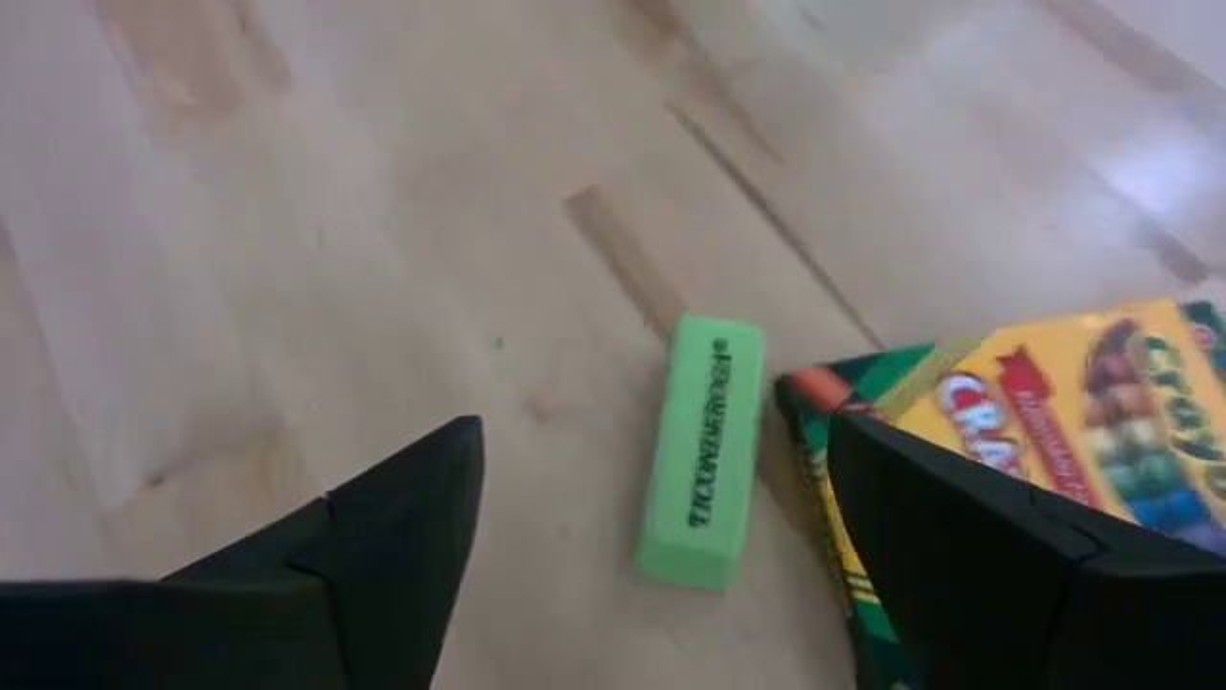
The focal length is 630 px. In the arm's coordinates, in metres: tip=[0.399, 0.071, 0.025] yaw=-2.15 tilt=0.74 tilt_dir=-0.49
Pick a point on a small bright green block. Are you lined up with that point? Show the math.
Small bright green block: at (700, 455)
Going straight down, the gripper lands at: (667, 474)
Offset right in the picture ≈ 0.007 m
Offset up in the picture ≈ 0.004 m
Picture right, in the arm's axes = (cos(yaw), sin(yaw)) = (cos(-2.15), sin(-2.15)) = (-0.547, -0.837)
Picture up, in the arm's axes = (-sin(yaw), cos(yaw)) = (0.837, -0.547)
Move = offset right · picture right + offset up · picture up = 0.007 · (-0.547, -0.837) + 0.004 · (0.837, -0.547) = (0.000, -0.008) m
Target = tip + move = (0.399, 0.071) + (0.000, -0.008) = (0.399, 0.063) m
Distance to move = √(0.000² + (-0.008)²) = 0.008 m
Lined up (within 0.02 m)? 0.008 < 0.02, so yes
